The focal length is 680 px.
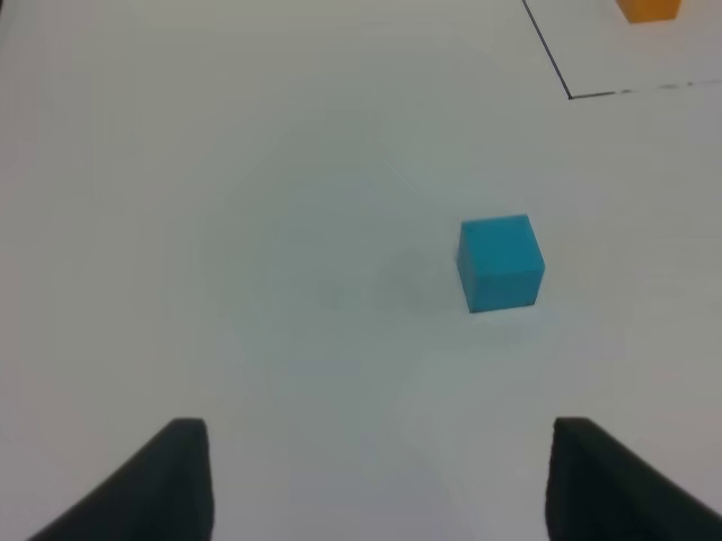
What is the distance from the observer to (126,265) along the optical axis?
45.2 centimetres

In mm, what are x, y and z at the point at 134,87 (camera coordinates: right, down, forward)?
(-187, -151, 554)

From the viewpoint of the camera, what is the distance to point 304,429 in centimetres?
38.0

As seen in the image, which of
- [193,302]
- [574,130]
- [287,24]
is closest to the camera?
[193,302]

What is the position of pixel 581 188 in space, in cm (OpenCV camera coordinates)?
(14.7, -5.9, 47.3)

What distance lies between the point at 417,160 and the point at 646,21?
246mm

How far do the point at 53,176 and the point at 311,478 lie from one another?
300 millimetres

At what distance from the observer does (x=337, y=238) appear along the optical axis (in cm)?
45.7

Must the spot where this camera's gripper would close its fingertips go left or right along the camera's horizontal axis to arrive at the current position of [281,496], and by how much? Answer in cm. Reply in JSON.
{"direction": "left", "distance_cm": 4.8}

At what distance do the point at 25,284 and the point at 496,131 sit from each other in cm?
34.2

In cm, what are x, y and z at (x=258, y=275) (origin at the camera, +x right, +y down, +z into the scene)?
(-7.0, 0.0, 44.2)

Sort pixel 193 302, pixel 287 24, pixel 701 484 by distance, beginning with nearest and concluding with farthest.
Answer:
1. pixel 701 484
2. pixel 193 302
3. pixel 287 24

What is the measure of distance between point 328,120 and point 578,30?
225 mm

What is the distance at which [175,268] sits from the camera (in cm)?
44.8

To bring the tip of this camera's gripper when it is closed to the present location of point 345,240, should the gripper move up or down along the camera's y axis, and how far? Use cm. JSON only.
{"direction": "up", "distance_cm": 5.3}

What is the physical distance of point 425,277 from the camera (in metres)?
0.43

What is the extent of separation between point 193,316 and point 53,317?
8.7 centimetres

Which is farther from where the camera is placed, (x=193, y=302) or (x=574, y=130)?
(x=574, y=130)

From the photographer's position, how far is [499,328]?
0.41 m

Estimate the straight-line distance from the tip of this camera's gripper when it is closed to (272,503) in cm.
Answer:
25.4

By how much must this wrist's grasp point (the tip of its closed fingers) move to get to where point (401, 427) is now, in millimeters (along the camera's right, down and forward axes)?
(15, 54, 255)

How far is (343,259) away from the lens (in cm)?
44.7

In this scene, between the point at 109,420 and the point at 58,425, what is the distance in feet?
0.10

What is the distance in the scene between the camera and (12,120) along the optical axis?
0.54 m

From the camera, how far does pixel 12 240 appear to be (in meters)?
0.47

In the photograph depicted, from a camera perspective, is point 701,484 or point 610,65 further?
point 610,65

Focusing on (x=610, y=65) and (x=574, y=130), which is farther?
(x=610, y=65)
